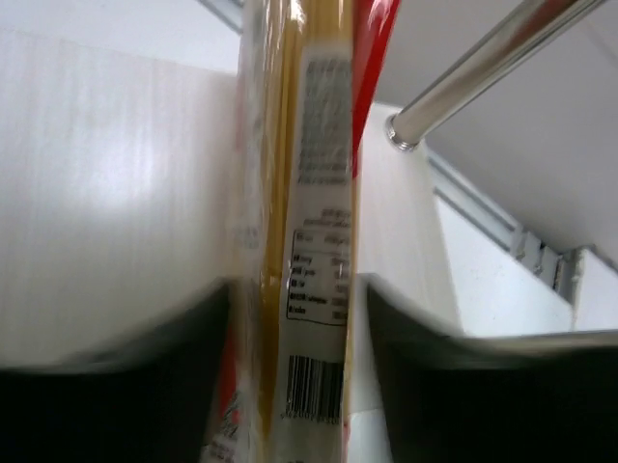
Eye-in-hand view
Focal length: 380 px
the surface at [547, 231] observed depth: 44 cm
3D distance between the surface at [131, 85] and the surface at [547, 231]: 45 cm
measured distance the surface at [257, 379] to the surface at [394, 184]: 18 cm
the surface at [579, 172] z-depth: 39 cm
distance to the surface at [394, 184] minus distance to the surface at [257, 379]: 14 cm
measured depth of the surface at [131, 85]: 20 cm
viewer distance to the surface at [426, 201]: 27 cm
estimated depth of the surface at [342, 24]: 11 cm
